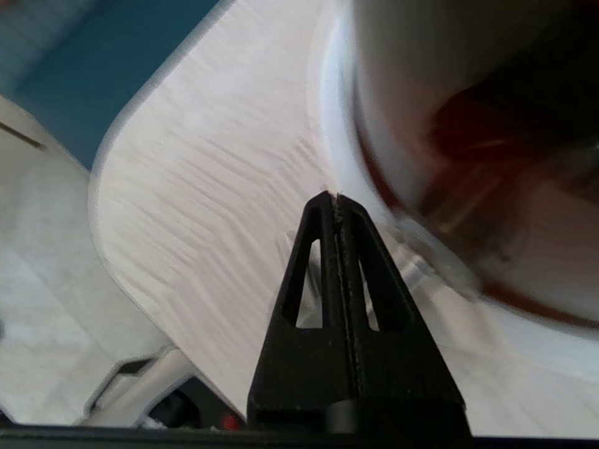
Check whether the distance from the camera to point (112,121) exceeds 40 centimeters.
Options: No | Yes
Yes
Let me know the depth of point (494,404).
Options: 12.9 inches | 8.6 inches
12.9 inches
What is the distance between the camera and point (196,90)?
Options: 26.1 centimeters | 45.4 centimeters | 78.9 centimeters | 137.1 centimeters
45.4 centimeters
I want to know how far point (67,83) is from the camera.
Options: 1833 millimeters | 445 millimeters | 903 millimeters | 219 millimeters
903 millimeters
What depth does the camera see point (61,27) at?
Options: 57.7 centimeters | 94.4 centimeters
94.4 centimeters
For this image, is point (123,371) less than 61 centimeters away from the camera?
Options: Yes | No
No
